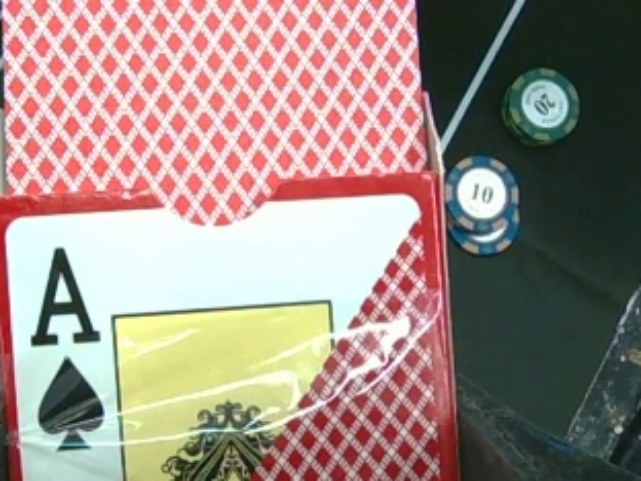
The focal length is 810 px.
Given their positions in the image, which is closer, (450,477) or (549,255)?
(450,477)

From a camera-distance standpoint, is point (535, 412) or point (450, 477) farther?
point (535, 412)

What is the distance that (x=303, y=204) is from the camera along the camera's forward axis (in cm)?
11.6

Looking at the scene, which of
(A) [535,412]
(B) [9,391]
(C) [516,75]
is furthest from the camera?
(C) [516,75]

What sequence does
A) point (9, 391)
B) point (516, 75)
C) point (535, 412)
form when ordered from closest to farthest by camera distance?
point (9, 391) → point (535, 412) → point (516, 75)

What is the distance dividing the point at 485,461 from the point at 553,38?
401mm

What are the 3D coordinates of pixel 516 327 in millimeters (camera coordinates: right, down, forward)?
(103, 46, 433)

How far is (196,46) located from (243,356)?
0.152 ft

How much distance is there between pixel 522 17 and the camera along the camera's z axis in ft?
1.515

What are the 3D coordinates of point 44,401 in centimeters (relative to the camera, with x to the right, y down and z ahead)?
(-3.8, 2.2, 10.6)

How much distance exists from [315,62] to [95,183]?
3.8cm

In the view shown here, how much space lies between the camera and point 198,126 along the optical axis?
0.385ft

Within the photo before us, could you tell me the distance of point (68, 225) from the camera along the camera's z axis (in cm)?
11.0

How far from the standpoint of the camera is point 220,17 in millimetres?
121

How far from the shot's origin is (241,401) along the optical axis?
0.362 feet

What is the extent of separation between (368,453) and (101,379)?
0.039 m

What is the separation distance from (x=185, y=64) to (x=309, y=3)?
2.1 cm

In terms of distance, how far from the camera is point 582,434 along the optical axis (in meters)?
0.433

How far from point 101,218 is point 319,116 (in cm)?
3.6

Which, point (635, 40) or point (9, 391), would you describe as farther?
point (635, 40)

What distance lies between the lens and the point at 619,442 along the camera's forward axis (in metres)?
0.439

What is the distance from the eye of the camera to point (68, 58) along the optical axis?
116mm

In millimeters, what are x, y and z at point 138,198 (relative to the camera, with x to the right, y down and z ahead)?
(-26, -6, 113)
